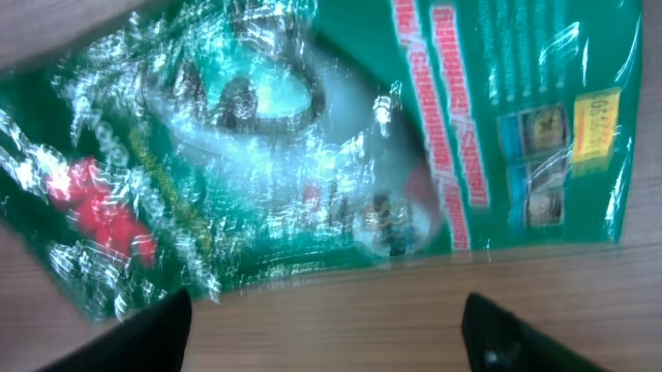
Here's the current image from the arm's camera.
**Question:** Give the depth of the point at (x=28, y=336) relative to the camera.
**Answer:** 25.4 centimeters

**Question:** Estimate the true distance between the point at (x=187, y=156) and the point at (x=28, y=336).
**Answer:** 24.2 centimeters

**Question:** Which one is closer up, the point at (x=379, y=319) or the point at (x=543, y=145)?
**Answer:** the point at (x=543, y=145)

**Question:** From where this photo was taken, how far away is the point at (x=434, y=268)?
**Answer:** 16.6 centimeters

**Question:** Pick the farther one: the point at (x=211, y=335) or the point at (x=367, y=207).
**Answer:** the point at (x=211, y=335)

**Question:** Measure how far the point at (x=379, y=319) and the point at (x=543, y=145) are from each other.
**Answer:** 12.6 centimeters

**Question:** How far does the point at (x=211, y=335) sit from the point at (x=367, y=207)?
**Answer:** 15.4 centimeters

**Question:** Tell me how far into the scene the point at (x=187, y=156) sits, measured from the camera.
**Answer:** 13.8 centimeters

